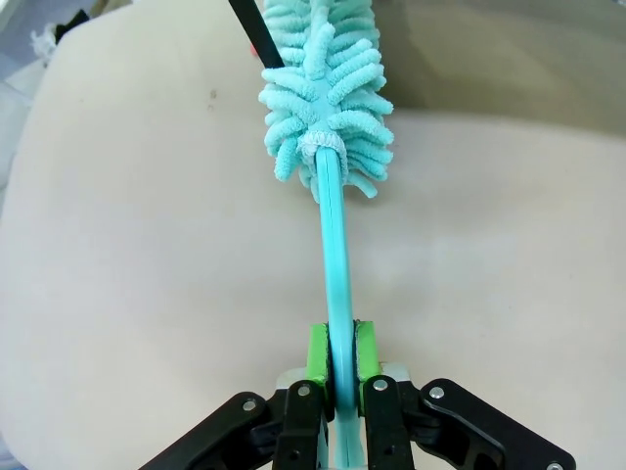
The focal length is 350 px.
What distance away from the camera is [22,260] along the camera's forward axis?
0.979 feet

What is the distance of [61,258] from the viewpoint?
284 millimetres

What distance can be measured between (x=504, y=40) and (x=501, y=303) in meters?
0.218

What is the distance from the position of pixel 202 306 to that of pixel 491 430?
214 millimetres

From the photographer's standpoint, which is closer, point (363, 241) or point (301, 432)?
point (301, 432)

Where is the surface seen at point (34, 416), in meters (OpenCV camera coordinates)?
(-0.316, 0.195, 0.267)

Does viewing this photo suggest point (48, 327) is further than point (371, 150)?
Yes

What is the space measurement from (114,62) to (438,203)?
366 mm

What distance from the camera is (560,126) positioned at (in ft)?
0.723

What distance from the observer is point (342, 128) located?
15.3 centimetres

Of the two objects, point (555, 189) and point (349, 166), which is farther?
point (555, 189)

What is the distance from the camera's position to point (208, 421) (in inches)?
3.59

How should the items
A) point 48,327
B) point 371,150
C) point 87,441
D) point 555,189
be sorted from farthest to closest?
1. point 48,327
2. point 87,441
3. point 555,189
4. point 371,150

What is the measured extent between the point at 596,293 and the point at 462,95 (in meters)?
0.177

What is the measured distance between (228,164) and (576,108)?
0.286m

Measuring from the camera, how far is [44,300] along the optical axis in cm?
28.2

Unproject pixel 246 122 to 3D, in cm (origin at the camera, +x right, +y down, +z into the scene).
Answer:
(-5.6, -9.3, 26.6)

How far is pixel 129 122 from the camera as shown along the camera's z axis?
0.960ft

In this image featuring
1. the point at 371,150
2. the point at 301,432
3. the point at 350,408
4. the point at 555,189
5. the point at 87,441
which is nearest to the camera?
the point at 301,432

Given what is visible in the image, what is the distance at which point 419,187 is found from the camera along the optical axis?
233 mm

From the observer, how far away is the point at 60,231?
0.290 m

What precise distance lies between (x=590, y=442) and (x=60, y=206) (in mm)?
515

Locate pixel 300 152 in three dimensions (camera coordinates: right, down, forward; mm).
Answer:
(-8, -39, 151)
